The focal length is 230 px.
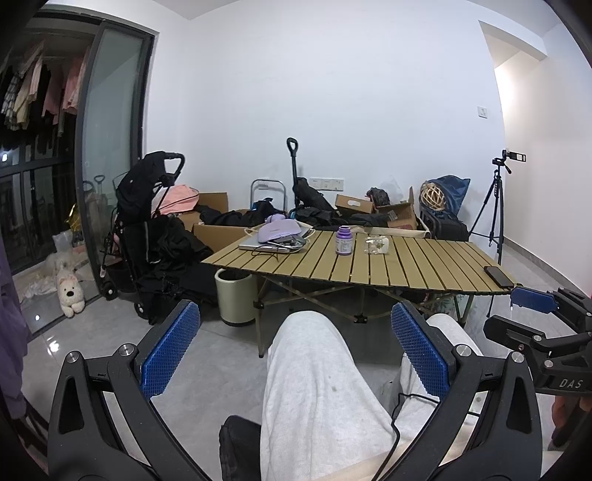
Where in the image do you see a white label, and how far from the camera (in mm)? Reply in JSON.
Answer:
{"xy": [344, 241], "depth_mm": 804}

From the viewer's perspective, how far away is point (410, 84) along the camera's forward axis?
4.057ft

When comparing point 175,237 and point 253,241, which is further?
point 175,237

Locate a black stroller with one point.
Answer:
(148,207)

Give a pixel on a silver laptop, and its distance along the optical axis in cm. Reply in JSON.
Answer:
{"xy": [266, 246], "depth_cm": 86.1}

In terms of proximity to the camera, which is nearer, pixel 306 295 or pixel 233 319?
pixel 306 295

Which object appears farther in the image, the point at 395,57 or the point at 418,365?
the point at 395,57

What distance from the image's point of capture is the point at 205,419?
0.578 metres

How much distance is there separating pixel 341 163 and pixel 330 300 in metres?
1.080

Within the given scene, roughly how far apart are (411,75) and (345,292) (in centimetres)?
161.8

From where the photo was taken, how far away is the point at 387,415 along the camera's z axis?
0.227 m

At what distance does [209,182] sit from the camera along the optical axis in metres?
1.872

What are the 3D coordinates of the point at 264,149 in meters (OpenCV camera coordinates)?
(-0.229, -0.673, 1.671)

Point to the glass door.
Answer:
(111, 148)

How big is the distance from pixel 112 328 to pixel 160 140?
1.582 meters

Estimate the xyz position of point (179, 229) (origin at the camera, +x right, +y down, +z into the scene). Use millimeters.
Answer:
(-631, -40, 1143)

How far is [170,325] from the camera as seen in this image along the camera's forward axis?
81 millimetres

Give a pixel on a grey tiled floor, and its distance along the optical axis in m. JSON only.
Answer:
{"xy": [207, 366], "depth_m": 0.836}

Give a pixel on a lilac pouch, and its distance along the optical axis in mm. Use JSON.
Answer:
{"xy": [278, 229], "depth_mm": 950}

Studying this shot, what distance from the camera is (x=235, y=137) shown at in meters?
1.706

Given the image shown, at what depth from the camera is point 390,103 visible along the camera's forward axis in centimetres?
132.6

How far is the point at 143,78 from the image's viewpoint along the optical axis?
130.0cm

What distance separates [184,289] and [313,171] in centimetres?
117.7
